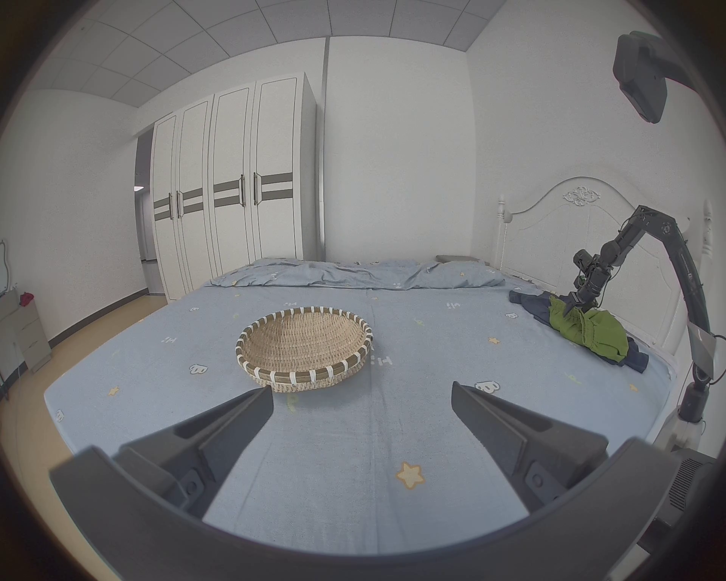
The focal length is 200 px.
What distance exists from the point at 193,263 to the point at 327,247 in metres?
1.270

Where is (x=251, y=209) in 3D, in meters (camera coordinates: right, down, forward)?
(-0.828, -0.607, 1.278)

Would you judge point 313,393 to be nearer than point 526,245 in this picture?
Yes

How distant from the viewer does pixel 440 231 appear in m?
1.885

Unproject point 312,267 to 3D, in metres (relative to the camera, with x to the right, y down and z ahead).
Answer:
(-0.260, -0.119, 0.993)

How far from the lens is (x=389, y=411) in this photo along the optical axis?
29.2cm

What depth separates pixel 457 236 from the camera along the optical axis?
190.2 centimetres

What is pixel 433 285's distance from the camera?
2.980ft

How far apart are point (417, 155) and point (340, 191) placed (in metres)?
0.837

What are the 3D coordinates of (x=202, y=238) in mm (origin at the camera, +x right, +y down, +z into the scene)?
(-1331, -436, 1322)

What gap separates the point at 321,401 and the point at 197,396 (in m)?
0.248

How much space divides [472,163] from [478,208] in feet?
1.664

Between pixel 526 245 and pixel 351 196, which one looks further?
pixel 351 196

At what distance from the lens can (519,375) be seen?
1.109 feet

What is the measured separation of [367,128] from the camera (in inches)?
61.13

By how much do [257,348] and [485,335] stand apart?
23.58 inches

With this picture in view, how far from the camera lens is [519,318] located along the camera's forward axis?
0.591 m

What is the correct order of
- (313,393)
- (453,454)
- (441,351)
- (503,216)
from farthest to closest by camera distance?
(503,216) > (441,351) > (313,393) > (453,454)

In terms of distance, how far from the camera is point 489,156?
54.13 inches

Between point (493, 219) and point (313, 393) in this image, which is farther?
point (493, 219)

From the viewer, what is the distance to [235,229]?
1.317 m

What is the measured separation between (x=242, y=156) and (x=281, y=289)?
3.772 ft

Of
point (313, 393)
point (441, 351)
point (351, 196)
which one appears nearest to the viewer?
point (313, 393)
